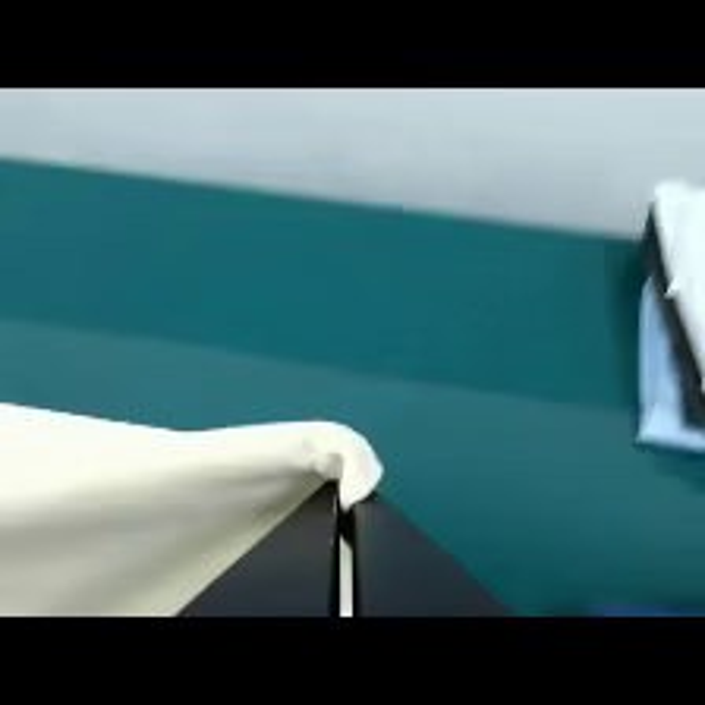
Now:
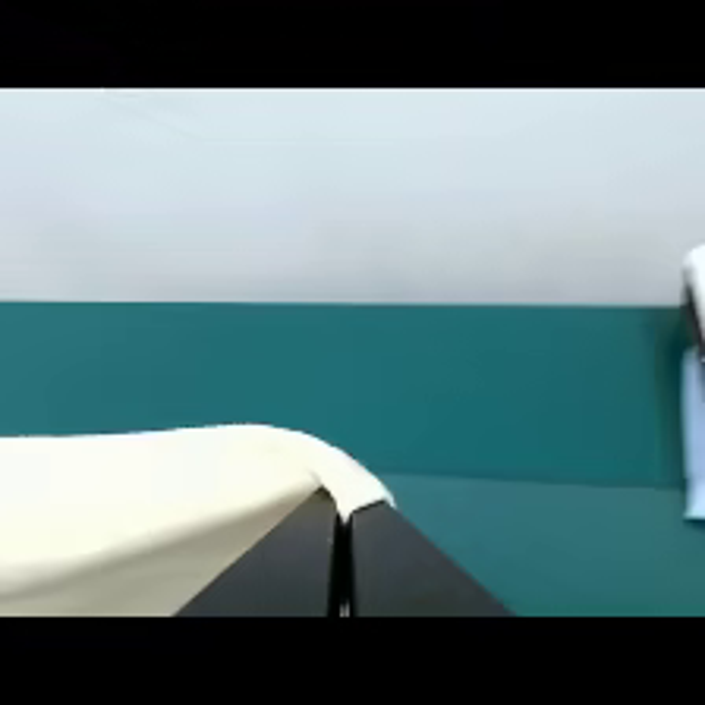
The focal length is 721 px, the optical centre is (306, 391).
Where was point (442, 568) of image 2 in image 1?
on the gripper
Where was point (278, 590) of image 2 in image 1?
on the gripper
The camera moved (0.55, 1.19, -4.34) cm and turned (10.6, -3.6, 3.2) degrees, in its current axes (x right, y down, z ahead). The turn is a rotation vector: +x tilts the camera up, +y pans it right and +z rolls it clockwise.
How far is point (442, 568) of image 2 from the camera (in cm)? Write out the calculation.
Match in image 1: it moves with the camera, so can't triangulate
Estimated depth: about 12.4 cm
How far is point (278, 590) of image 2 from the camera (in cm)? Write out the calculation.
Match in image 1: it moves with the camera, so can't triangulate
Estimated depth: about 11.2 cm
